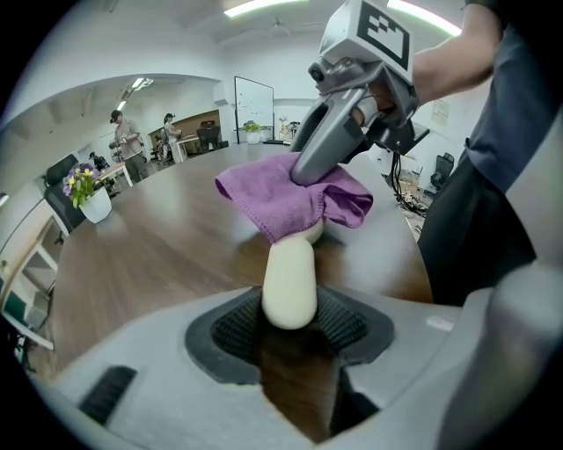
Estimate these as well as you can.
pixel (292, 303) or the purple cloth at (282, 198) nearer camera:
pixel (292, 303)
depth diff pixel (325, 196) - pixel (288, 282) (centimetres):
4.0
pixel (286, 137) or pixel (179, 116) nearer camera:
pixel (286, 137)
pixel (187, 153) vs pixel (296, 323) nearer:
pixel (296, 323)
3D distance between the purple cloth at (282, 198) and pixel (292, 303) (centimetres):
8.5
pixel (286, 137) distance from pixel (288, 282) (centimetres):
306.0
